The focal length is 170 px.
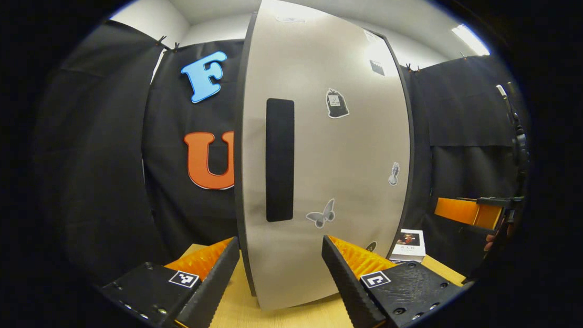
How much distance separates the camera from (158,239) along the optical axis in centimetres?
60.6

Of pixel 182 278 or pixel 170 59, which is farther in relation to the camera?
pixel 170 59

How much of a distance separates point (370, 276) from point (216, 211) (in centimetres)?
74.3

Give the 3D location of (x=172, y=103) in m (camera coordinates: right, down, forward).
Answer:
(-0.601, -0.351, 0.642)

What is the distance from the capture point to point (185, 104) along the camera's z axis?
0.656 m

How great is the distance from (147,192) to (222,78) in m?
0.759

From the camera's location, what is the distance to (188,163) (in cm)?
65.4

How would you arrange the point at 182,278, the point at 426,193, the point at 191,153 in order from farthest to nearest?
the point at 426,193 > the point at 191,153 > the point at 182,278

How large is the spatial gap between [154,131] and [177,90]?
0.889ft

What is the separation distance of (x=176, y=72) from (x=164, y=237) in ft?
3.447

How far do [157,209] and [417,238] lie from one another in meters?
1.244

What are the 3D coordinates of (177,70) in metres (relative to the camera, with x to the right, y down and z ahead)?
(-0.636, -0.604, 0.641)

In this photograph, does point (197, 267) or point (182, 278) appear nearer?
point (182, 278)

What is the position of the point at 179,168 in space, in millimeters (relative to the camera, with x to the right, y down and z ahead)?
(-512, 24, 650)

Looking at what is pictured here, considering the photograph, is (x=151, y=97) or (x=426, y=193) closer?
(x=151, y=97)

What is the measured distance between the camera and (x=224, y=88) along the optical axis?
2.254 feet

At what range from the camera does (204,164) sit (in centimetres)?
66.1

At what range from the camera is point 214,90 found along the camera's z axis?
68.4 centimetres

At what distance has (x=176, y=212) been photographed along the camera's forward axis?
2.155ft

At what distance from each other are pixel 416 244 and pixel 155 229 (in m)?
1.224

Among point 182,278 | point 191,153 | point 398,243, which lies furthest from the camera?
point 191,153

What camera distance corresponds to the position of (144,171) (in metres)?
0.598

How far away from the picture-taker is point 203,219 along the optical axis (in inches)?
26.57
